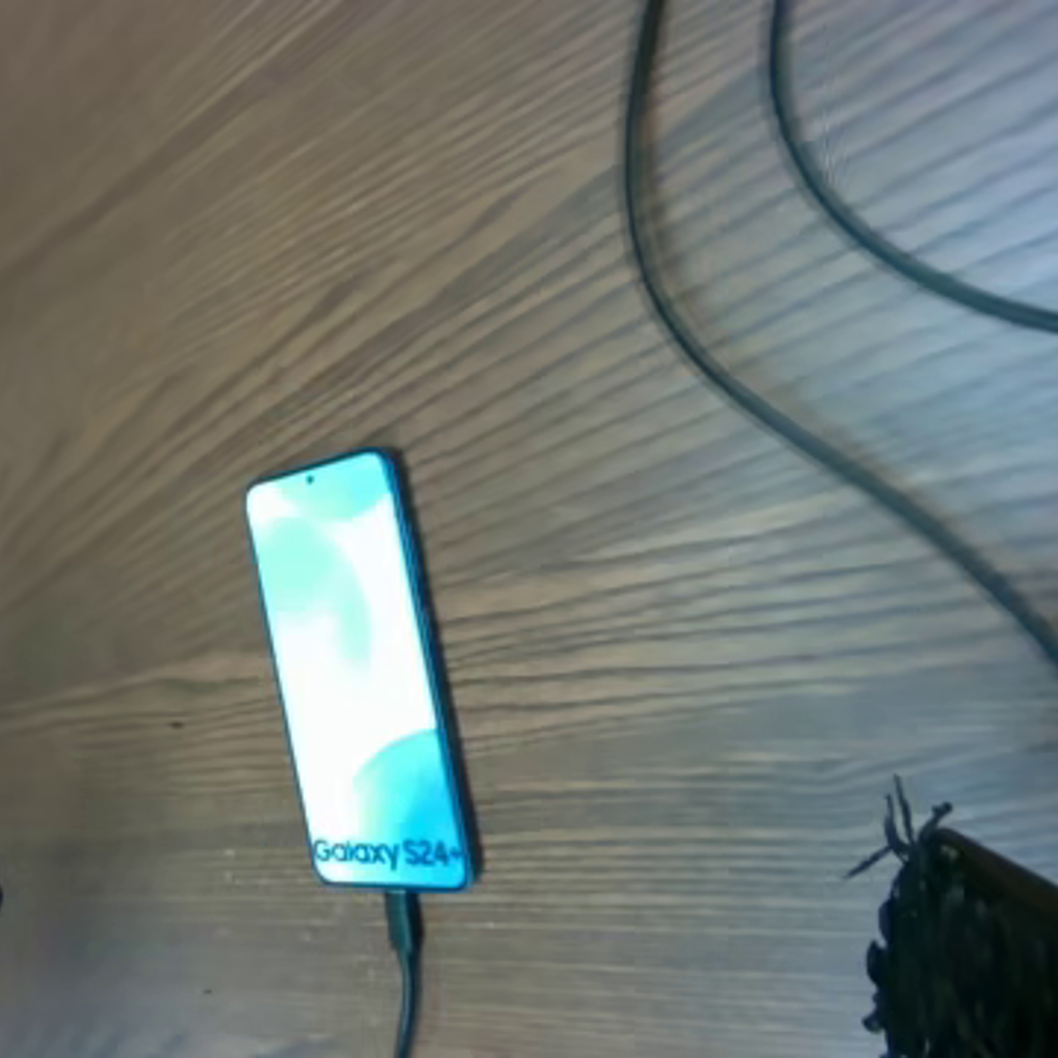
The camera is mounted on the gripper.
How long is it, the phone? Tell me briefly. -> Roughly 15.9 centimetres at its longest.
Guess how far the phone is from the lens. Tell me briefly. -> Around 35.3 centimetres.
